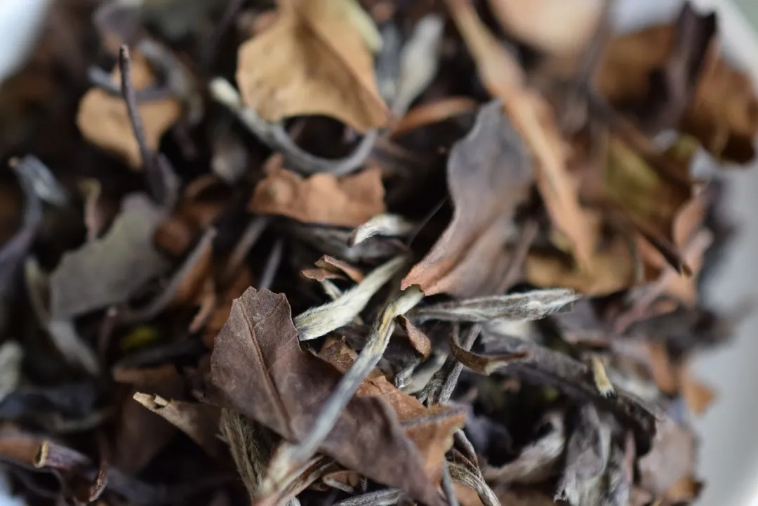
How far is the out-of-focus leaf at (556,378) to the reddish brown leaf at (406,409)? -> 0.024 m
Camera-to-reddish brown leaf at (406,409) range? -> 0.117 m
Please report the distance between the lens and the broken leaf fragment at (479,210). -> 0.133 m
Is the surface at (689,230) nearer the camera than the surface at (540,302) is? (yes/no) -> No
